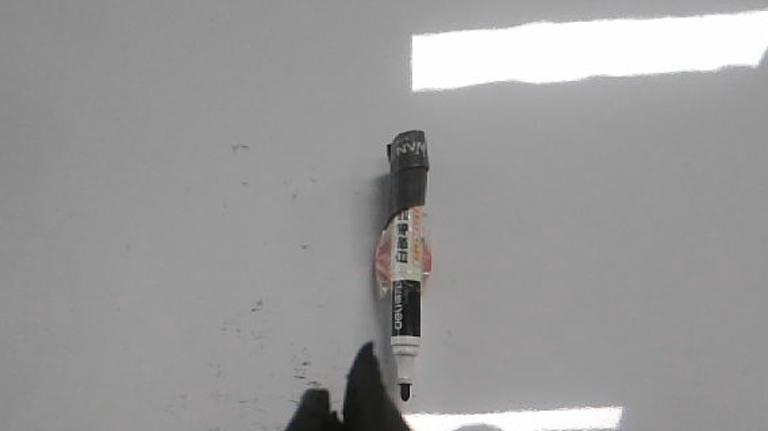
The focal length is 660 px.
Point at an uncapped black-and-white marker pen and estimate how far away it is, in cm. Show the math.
Location: (406, 253)
Endpoints: (395, 363), (413, 131)
Size in pixels = √((413 − 395)² + (363 − 131)²) = 233 px
Physical size ≈ 11.8 cm
Depth = focal length × physical size ÷ size in pixels = 660 × 11.8 ÷ 233 = 33.4 cm
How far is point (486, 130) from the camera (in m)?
0.373
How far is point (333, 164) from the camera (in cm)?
36.9
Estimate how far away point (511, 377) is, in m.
0.338
